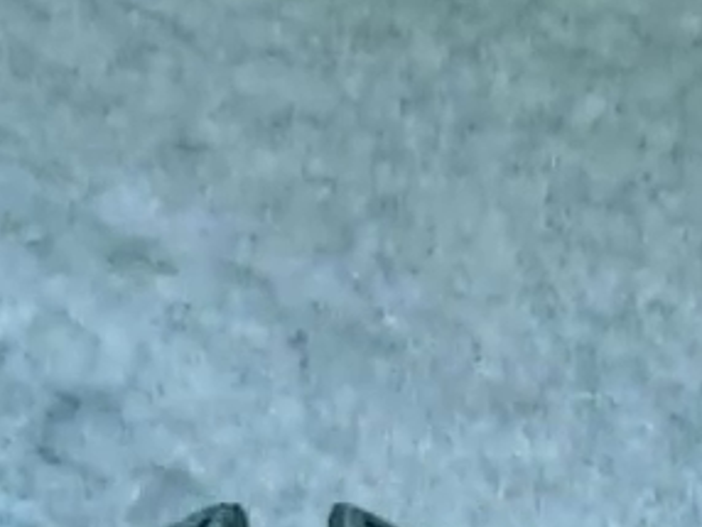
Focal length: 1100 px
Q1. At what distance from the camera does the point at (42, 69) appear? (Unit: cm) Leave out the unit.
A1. 25.4

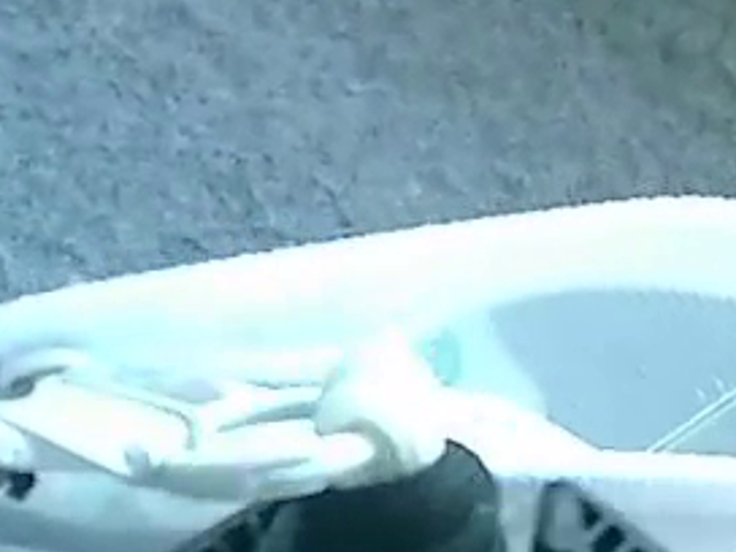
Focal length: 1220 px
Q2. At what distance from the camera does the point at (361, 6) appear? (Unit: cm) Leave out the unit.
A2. 40.5

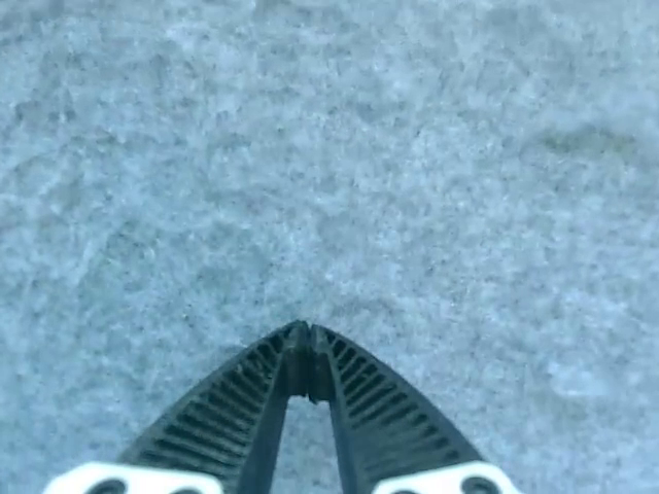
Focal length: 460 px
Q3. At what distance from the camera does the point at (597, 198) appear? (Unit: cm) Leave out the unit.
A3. 15.4

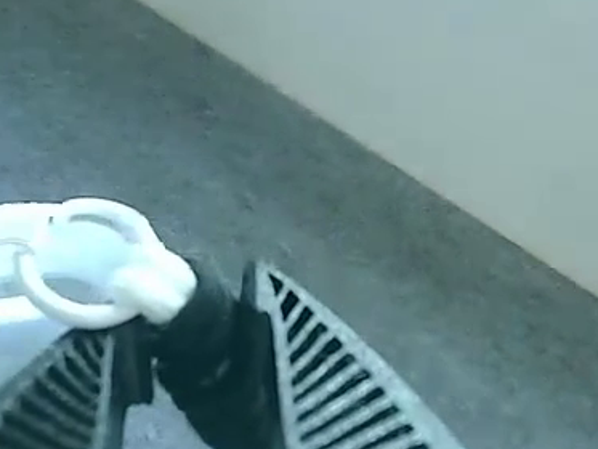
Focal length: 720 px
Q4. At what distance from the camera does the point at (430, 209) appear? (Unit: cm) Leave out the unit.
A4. 48.0

